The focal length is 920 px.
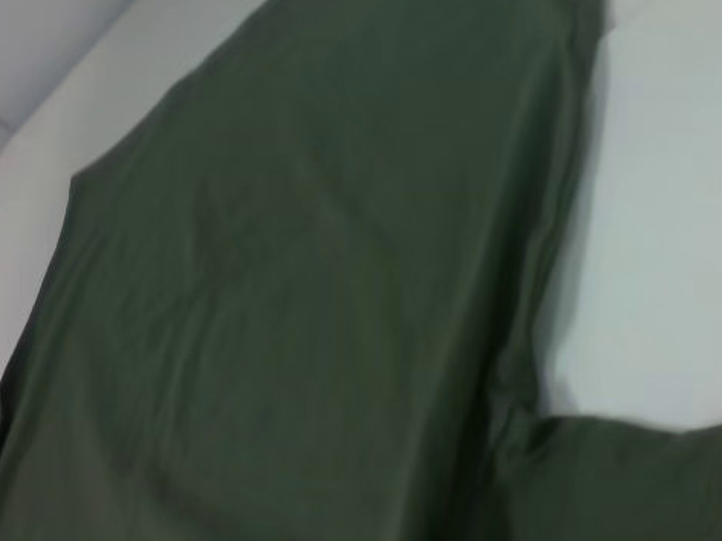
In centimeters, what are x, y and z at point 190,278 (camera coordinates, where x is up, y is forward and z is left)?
(-0.5, 53.3, 9.7)

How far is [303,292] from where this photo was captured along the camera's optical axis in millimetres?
424

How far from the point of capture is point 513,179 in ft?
1.115

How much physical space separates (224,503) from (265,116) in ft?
0.870

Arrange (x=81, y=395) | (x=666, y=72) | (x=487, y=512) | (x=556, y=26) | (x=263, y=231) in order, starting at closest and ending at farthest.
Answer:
(x=487, y=512) → (x=666, y=72) → (x=556, y=26) → (x=263, y=231) → (x=81, y=395)

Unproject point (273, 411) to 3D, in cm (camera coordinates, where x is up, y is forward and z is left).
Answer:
(-5.9, 39.3, 3.7)

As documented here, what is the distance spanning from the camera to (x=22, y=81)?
3.700 feet

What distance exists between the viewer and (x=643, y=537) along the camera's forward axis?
229mm

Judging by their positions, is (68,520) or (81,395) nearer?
(68,520)

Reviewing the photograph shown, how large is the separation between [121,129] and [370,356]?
536 millimetres

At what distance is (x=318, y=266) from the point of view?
0.425 metres

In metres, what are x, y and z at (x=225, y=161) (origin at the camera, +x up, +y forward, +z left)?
(0.069, 0.586, 0.085)

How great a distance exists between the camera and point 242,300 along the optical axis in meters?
0.469

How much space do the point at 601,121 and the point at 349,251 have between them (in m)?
0.133

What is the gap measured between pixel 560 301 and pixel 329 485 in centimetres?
10.9

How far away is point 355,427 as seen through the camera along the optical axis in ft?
1.117

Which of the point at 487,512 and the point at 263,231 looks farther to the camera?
the point at 263,231

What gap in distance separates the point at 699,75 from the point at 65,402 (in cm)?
43.5

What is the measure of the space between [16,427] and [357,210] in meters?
0.326

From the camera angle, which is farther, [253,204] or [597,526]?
[253,204]

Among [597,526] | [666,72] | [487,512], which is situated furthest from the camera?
[666,72]

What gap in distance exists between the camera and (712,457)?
225 millimetres

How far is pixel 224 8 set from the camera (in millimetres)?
760
